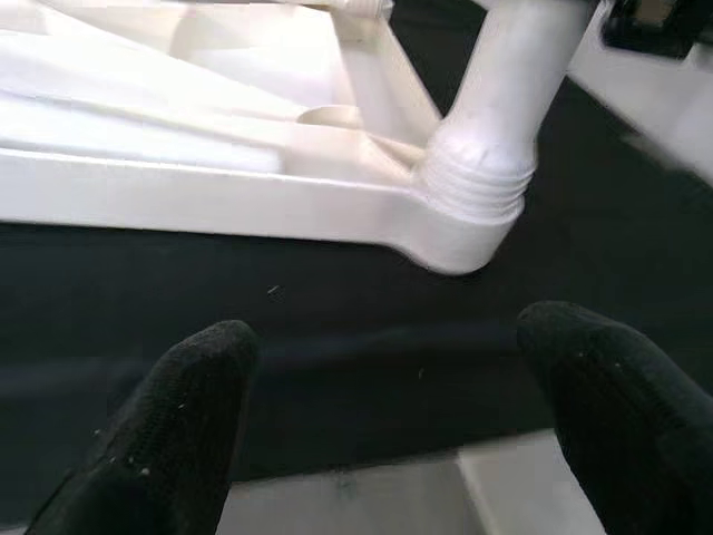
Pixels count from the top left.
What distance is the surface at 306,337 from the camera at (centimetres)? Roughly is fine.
Maybe 18 cm.

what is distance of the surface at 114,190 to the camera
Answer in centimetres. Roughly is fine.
It's about 17 cm away.

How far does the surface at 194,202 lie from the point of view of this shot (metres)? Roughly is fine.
It's roughly 0.18 m from the lens.

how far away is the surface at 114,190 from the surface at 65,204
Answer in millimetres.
Looks like 20 mm.

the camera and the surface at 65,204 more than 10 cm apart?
Yes.

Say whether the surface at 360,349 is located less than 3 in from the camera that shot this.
No.

